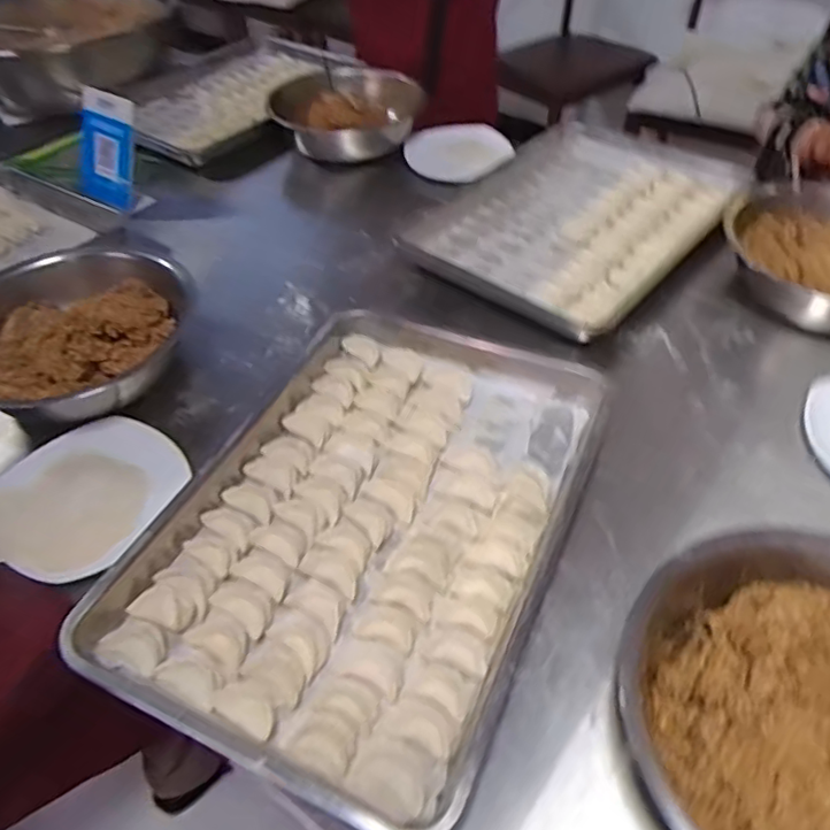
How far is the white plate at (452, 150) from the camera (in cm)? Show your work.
Endpoints: (405, 159), (514, 149)
Real size ~ 19.3 cm
Size in pixels = sqrt((514 - 405)**2 + (159 - 149)**2) = 109 px
Focal length ~ 680 px
Distance = focal length * real size / size in pixels = 680 * 19.3 / 109 = 120.4 cm
